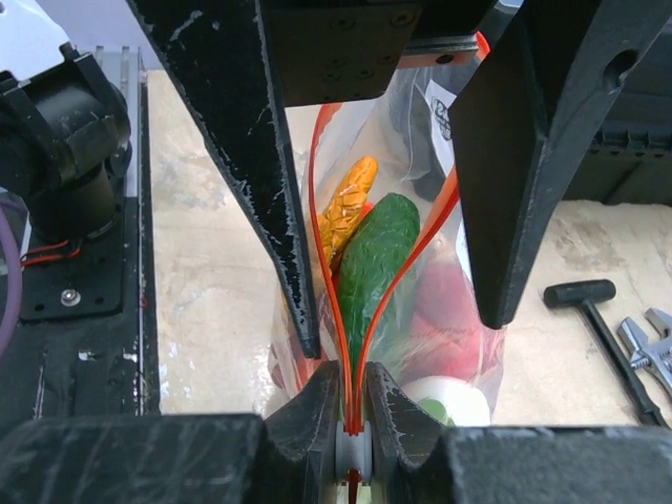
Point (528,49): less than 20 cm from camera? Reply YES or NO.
YES
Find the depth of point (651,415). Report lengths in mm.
360 mm
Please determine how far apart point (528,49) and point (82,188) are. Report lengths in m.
0.352 m
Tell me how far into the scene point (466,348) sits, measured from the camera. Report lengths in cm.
20.9 cm
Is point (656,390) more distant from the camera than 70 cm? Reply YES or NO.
NO
